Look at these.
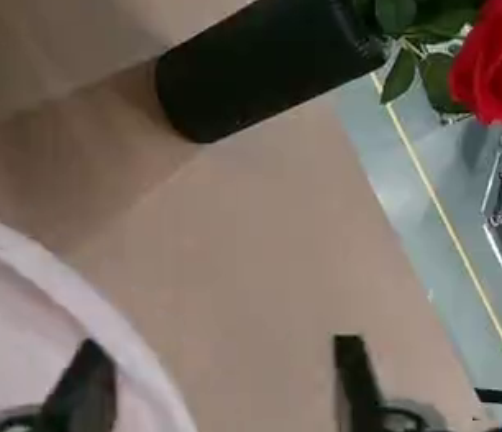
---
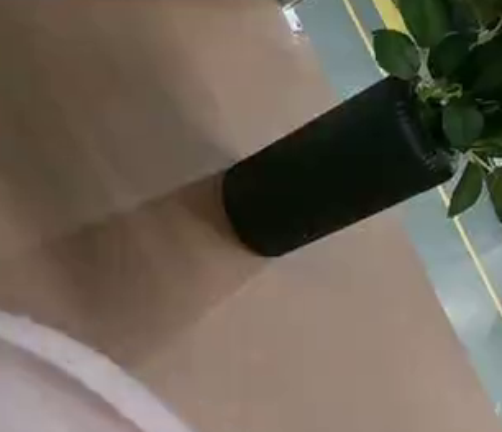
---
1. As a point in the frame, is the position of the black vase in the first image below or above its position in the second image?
above
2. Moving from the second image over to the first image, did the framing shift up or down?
down
